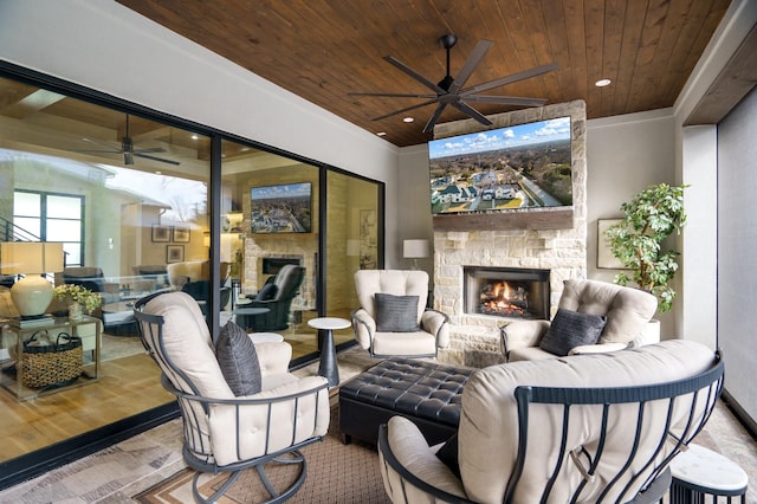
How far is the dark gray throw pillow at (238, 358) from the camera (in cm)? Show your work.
Endpoints: (227, 322), (249, 395)
Real size ≈ 37.3 cm
Apparent size = √((249 − 227)² + (395 − 322)²) = 76 px
Focal length ≈ 380 px
Depth = focal length × real size ÷ apparent size = 380 × 37.3 ÷ 76 = 186.5 cm
